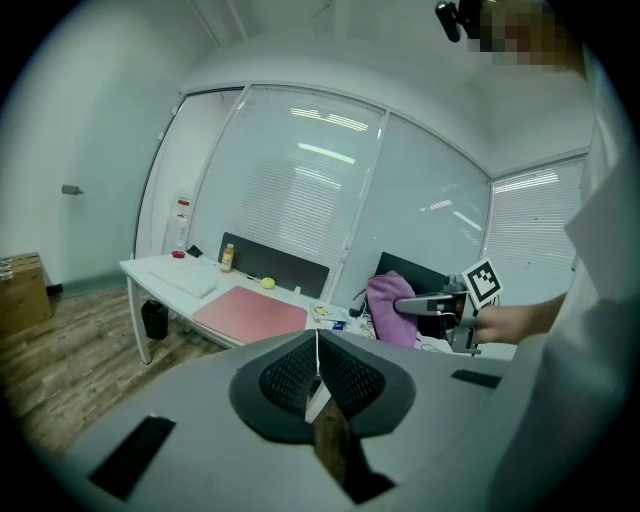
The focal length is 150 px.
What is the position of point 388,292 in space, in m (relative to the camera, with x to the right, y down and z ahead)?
(0.139, 0.068, 0.274)

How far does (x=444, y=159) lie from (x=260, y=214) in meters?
1.552

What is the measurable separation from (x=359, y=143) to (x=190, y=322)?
55.94 inches

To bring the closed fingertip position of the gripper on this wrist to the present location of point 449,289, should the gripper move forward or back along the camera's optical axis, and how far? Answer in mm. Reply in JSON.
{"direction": "forward", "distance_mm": 108}

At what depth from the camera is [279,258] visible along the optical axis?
98.7 cm

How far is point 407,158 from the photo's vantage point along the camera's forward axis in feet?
3.030

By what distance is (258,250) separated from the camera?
3.228ft

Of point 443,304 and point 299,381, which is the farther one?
point 443,304

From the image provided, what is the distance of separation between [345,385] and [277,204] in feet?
3.453

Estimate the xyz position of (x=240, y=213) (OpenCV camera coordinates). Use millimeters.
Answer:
(-551, -318, 991)

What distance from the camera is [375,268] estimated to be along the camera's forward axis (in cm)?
101.0

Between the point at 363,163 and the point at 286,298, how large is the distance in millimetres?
1059

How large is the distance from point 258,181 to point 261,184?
3.5 cm

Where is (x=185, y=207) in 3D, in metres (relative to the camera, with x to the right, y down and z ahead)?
(-1.165, -0.445, 1.046)

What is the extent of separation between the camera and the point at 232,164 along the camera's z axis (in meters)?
0.955

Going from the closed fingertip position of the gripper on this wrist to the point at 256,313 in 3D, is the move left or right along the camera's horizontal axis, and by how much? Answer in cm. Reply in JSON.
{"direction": "left", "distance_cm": 28.6}

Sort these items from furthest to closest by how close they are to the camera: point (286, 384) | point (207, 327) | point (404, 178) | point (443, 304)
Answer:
point (404, 178) → point (207, 327) → point (443, 304) → point (286, 384)

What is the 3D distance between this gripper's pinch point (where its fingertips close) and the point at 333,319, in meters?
0.684

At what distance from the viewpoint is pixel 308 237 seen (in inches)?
39.43

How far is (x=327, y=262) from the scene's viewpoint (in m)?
1.015

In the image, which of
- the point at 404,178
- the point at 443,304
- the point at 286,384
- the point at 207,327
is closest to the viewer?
the point at 286,384

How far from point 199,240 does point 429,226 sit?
1775 mm

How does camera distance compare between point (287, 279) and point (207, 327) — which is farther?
point (287, 279)

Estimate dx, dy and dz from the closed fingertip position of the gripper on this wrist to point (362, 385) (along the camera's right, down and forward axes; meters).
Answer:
(0.015, 0.011, -0.049)

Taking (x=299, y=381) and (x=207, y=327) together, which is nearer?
(x=299, y=381)

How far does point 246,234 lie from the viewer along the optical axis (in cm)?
100.5

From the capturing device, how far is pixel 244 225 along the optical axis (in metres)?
0.999
